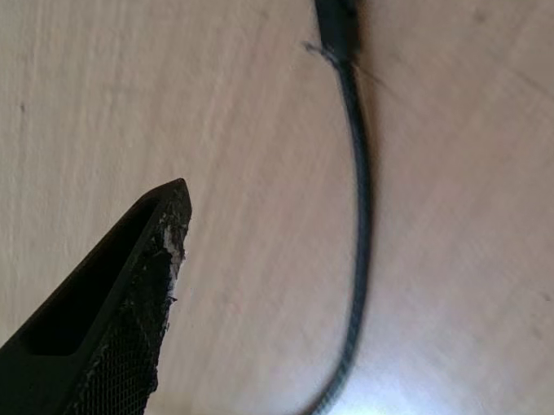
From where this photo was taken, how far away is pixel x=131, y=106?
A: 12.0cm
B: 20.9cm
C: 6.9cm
B
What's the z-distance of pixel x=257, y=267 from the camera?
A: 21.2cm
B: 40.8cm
A
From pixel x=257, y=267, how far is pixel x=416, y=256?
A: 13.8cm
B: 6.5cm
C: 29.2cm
B
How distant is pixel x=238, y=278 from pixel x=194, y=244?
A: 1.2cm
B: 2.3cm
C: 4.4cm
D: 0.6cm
B
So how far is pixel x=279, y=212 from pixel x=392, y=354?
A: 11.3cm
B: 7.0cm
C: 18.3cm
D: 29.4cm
B
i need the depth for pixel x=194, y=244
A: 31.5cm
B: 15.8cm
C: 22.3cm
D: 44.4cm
C
